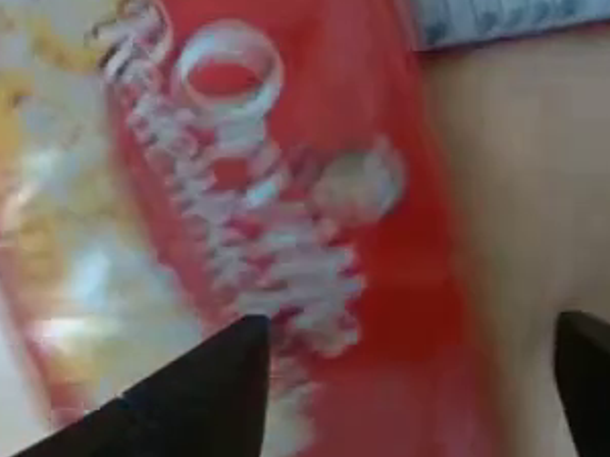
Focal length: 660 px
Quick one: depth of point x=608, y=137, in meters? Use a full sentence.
In camera coordinates, point x=608, y=137 has a depth of 0.095m.
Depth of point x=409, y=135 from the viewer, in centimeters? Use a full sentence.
The camera is separated from point x=409, y=135 by 10.0cm.
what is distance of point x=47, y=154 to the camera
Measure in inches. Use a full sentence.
The distance between the lens and point x=47, y=154 is 4.8in.
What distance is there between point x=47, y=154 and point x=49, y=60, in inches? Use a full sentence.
Point x=47, y=154 and point x=49, y=60 are 0.7in apart.
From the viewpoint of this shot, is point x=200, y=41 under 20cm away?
yes
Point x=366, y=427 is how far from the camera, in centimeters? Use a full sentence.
Point x=366, y=427 appears at a camera distance of 12.1cm.
